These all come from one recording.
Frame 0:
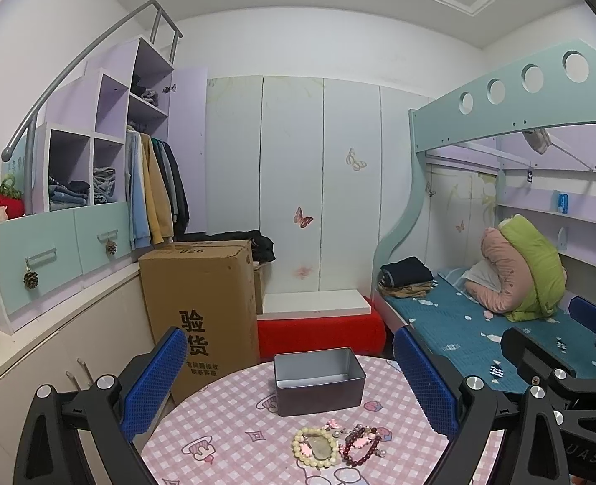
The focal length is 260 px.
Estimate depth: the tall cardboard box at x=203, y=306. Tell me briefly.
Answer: Around 3.1 ft.
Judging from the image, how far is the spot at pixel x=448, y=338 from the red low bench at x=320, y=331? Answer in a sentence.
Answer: That's roughly 2.3 ft.
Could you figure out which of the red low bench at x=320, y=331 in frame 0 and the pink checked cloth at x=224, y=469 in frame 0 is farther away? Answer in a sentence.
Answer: The farther one is the red low bench.
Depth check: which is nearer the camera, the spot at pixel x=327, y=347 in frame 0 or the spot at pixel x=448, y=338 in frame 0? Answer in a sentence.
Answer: It's the spot at pixel x=448, y=338 in frame 0.
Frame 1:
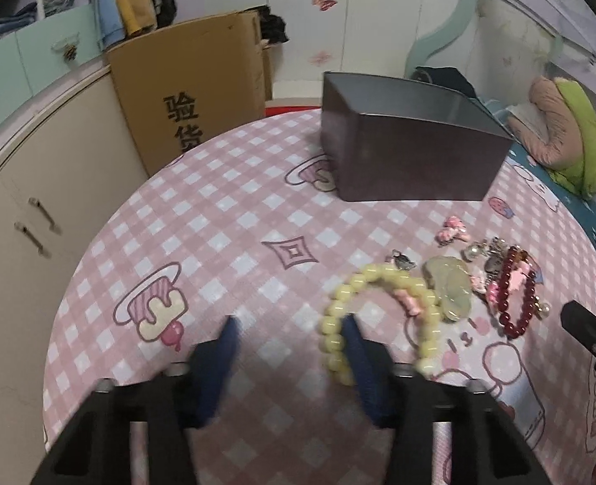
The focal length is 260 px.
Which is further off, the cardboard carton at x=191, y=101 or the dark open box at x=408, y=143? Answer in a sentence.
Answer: That would be the cardboard carton.
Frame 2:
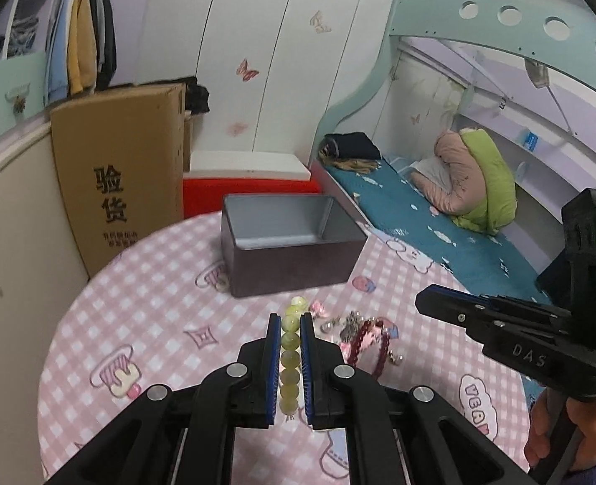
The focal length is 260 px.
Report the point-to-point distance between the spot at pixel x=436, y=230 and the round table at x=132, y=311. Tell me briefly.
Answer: ~4.2 ft
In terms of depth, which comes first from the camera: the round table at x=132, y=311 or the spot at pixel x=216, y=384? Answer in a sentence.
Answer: That would be the spot at pixel x=216, y=384.
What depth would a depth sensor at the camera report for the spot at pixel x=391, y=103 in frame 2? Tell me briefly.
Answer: Depth: 5.0 ft.
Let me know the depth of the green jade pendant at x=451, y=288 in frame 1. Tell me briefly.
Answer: Looks like 0.4 ft.
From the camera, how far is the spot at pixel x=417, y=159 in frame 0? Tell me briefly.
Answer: 5.3 ft.
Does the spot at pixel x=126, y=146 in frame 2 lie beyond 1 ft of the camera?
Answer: Yes
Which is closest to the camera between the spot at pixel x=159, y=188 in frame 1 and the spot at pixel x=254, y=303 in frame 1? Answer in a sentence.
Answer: The nearer one is the spot at pixel x=254, y=303 in frame 1.
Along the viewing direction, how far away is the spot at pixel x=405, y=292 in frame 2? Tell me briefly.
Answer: About 1.1 ft from the camera.
